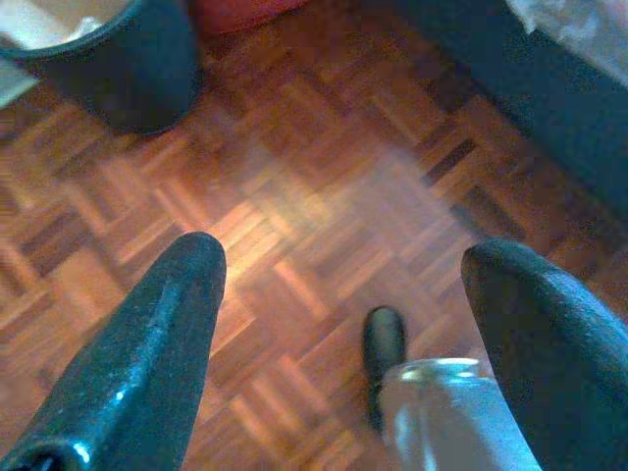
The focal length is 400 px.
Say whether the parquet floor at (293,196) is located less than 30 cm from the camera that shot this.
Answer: no
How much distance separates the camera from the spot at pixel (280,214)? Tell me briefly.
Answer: Roughly 71.7 cm.
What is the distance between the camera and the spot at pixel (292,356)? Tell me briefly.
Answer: 65.9 cm or so.
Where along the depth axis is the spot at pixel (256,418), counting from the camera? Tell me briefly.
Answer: It's 63.7 cm away.
